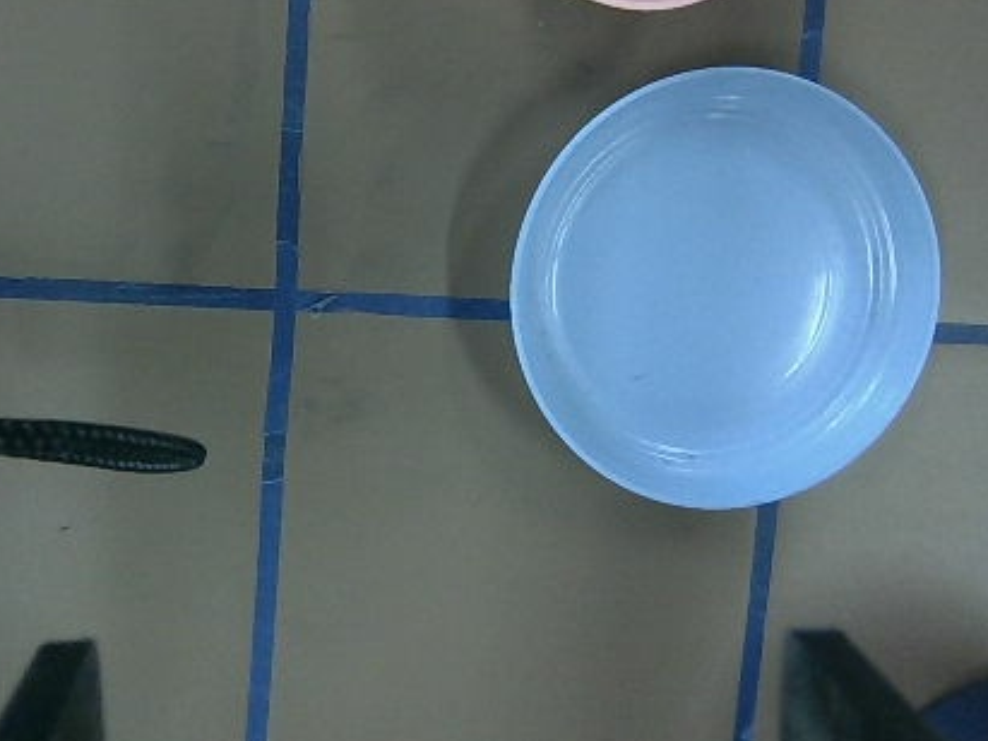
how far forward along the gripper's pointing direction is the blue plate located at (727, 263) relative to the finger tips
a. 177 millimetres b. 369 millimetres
b

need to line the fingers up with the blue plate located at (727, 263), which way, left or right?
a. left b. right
b

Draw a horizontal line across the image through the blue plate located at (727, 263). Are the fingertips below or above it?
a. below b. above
a

